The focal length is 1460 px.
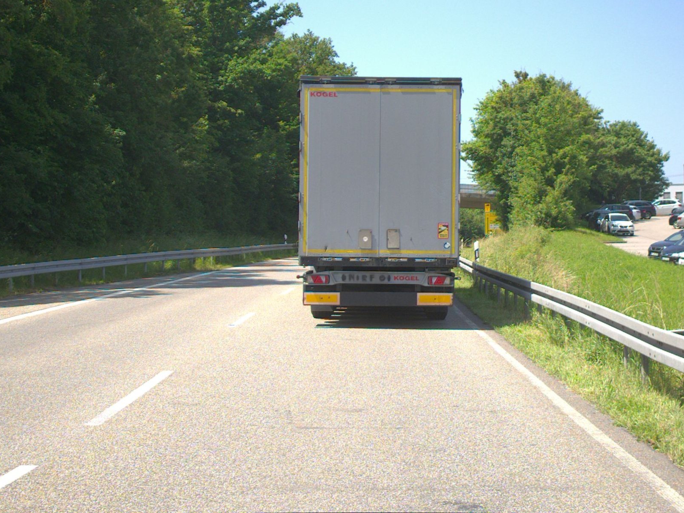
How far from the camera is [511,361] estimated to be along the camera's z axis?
17565 millimetres

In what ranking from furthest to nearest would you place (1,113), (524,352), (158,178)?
1. (158,178)
2. (1,113)
3. (524,352)

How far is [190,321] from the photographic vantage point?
80.8ft

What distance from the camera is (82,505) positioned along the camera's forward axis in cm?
816

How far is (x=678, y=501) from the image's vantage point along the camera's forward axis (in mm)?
8524

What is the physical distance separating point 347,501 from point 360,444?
2.31 m

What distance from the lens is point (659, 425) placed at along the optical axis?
37.9 feet

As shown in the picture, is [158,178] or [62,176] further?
[158,178]

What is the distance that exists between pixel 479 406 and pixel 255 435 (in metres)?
2.73

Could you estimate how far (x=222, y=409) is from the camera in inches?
498

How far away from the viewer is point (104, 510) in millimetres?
8062

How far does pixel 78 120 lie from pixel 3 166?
563 centimetres

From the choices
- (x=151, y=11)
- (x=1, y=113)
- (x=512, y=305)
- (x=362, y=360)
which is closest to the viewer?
(x=362, y=360)

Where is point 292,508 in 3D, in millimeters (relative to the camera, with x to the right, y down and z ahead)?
(-278, 1394, 8186)

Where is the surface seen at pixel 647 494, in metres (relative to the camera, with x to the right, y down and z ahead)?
(1.80, 1.40, 8.62)

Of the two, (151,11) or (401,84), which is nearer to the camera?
(401,84)

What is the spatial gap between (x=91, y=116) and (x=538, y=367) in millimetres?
37932

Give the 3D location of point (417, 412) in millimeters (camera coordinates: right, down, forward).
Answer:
(651, 1333, 12580)

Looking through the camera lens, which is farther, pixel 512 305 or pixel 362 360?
pixel 512 305

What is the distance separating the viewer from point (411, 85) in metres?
22.4

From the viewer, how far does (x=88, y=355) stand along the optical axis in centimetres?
1788

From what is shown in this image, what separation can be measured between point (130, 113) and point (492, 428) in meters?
51.6

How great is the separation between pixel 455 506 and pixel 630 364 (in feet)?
25.1
